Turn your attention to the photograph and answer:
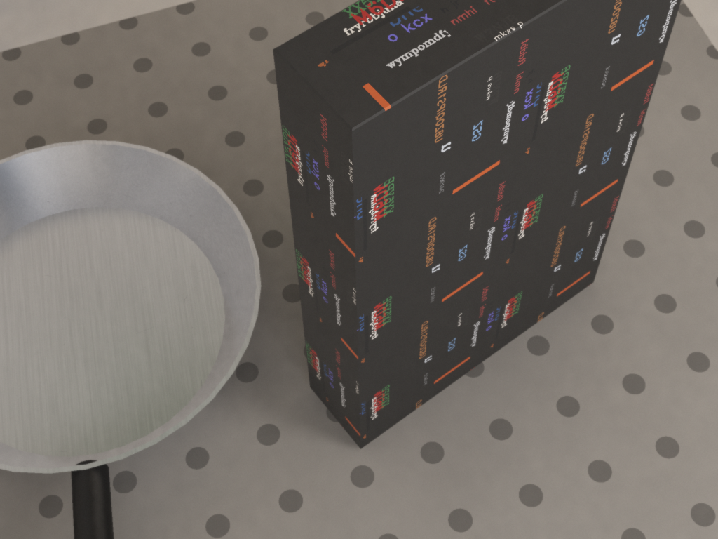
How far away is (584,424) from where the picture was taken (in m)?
0.733

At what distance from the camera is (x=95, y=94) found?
0.876m

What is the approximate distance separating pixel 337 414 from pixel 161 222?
0.193 metres

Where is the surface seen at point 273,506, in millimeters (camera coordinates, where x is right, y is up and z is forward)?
(-51, -143, 707)

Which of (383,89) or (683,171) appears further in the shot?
(683,171)

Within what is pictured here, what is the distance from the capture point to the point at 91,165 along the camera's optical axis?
803mm

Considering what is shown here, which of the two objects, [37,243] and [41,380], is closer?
[41,380]

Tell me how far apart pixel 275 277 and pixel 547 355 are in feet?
0.618

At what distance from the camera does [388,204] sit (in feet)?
1.698

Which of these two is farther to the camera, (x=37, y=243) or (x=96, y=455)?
(x=37, y=243)

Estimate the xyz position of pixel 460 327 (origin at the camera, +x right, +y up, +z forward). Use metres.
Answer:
(0.059, -0.034, 0.685)

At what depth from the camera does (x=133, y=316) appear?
77.2cm

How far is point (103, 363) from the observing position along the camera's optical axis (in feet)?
2.476

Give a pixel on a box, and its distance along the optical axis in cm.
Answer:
(452, 180), 54.1 cm

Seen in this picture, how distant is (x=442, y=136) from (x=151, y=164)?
341 mm

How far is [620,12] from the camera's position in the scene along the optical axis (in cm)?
52.8

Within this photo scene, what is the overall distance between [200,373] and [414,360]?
0.154m

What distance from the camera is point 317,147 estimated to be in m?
0.496
